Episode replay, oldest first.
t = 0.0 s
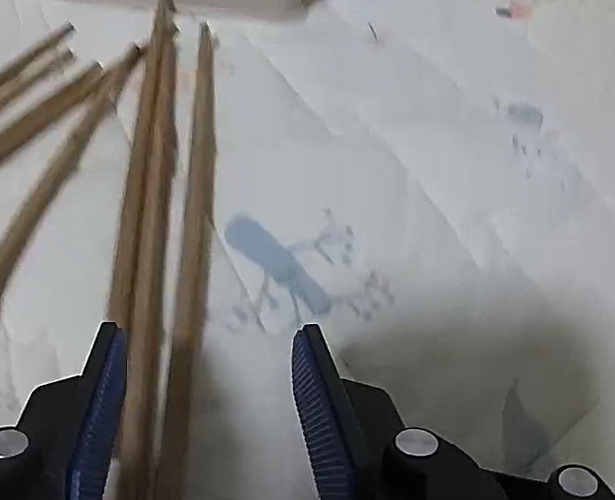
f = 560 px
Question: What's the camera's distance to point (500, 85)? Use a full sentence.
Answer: The scene depth at point (500, 85) is 26.2 cm.

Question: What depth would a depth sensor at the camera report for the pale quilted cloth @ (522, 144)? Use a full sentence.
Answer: In this image, the depth of the pale quilted cloth @ (522, 144) is roughly 23.4 cm.

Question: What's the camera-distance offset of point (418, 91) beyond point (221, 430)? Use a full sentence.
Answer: The difference in camera distance, point (418, 91) minus point (221, 430), is 10.4 cm.

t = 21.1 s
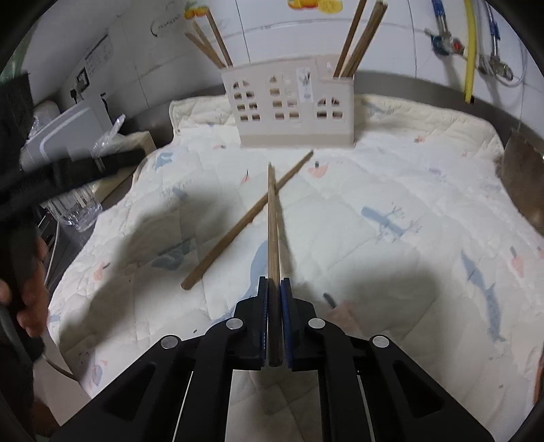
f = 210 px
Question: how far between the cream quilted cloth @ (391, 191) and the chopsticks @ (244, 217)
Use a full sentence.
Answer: The cream quilted cloth @ (391, 191) and the chopsticks @ (244, 217) are 16.2 cm apart.

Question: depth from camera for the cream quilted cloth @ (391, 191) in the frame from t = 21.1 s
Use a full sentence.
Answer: The depth of the cream quilted cloth @ (391, 191) in the frame from t = 21.1 s is 20.0 cm.

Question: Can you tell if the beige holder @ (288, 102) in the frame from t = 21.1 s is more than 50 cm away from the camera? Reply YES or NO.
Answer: NO

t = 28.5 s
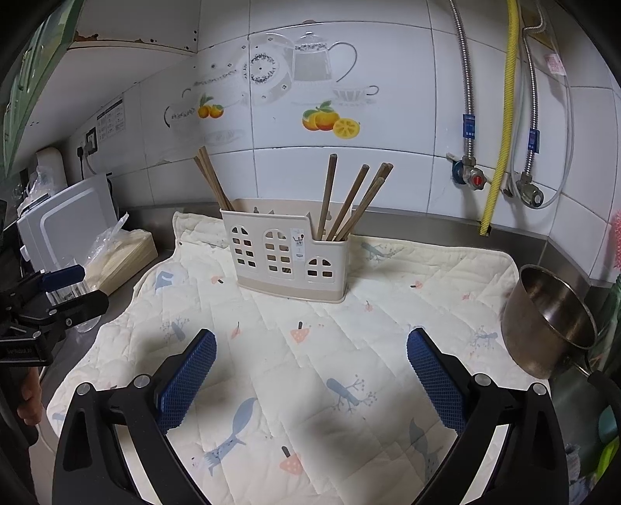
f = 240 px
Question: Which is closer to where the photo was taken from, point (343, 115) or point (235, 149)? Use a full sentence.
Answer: Of point (343, 115) and point (235, 149), the shallower in depth is point (343, 115).

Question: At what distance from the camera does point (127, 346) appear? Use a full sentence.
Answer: Measured from the camera, point (127, 346) is 27.7 cm away.

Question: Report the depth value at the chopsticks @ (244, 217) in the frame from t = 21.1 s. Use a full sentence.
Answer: The chopsticks @ (244, 217) in the frame from t = 21.1 s appears at a camera distance of 20.7 cm.

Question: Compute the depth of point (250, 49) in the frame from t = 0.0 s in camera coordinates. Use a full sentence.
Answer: From the lens, point (250, 49) in the frame from t = 0.0 s is about 25.8 cm away.

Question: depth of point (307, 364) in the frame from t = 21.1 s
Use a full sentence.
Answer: The scene depth at point (307, 364) in the frame from t = 21.1 s is 6.3 cm.

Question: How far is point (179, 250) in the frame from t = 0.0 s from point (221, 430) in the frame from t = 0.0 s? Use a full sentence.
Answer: The distance from point (179, 250) in the frame from t = 0.0 s to point (221, 430) in the frame from t = 0.0 s is 6.3 cm.

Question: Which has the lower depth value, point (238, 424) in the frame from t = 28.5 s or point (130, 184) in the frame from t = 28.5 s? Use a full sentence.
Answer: From the camera's viewpoint, the closer of point (238, 424) in the frame from t = 28.5 s and point (130, 184) in the frame from t = 28.5 s is point (238, 424) in the frame from t = 28.5 s.

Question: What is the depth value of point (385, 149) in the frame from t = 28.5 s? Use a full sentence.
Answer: Point (385, 149) in the frame from t = 28.5 s sits 36.2 cm from the camera.

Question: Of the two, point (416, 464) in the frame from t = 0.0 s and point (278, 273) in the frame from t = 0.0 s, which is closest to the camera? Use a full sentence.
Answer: When point (416, 464) in the frame from t = 0.0 s and point (278, 273) in the frame from t = 0.0 s are compared by distance to the camera, the closer is point (416, 464) in the frame from t = 0.0 s.

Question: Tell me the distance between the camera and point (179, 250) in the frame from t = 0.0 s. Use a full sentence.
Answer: The range from the camera to point (179, 250) in the frame from t = 0.0 s is 18.1 cm.

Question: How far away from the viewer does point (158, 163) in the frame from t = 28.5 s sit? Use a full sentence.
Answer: Point (158, 163) in the frame from t = 28.5 s lies at roughly 46.9 cm from the camera.

